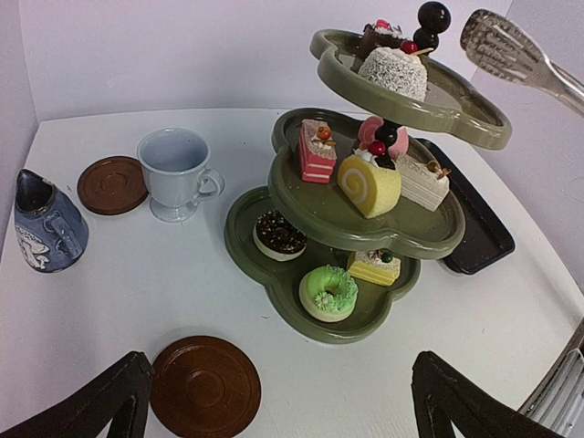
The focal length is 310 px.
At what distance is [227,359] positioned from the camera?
283mm

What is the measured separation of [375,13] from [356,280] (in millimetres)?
555

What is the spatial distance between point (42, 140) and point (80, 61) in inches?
6.02

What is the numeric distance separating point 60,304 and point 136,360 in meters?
0.276

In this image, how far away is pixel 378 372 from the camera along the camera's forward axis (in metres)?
0.315

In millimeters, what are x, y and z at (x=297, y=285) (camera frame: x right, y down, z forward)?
(18, 84, 362)

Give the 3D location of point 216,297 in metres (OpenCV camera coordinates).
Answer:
(-0.074, 0.093, 0.334)

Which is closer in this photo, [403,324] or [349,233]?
[349,233]

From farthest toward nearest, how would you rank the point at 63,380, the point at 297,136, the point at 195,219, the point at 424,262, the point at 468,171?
1. the point at 468,171
2. the point at 424,262
3. the point at 195,219
4. the point at 297,136
5. the point at 63,380

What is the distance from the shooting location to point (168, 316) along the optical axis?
0.994 ft

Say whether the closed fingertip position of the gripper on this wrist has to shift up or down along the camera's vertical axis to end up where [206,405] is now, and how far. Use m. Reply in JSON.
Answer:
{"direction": "down", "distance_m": 0.127}

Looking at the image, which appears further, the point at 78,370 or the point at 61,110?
the point at 61,110

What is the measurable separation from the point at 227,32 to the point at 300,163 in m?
0.364

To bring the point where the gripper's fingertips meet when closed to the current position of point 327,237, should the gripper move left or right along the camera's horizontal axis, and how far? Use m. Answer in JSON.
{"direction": "right", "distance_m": 0.036}

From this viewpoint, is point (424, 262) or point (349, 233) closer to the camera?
point (349, 233)

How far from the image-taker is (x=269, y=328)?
12.79 inches

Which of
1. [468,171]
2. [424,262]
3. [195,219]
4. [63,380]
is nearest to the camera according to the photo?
[63,380]

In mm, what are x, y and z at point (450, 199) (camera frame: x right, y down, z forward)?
(190, -17, 318)

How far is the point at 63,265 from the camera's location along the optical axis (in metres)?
0.293

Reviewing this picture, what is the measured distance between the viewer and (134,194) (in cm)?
38.9

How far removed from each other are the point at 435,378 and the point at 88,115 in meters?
0.650

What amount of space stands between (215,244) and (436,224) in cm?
25.9

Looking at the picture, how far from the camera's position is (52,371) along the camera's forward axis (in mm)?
222

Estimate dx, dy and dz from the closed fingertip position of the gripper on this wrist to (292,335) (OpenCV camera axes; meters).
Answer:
(0.011, 0.081, 0.232)

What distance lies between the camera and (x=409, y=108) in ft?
0.589

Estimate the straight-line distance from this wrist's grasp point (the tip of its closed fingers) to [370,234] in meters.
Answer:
0.177

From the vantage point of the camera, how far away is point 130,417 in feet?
0.251
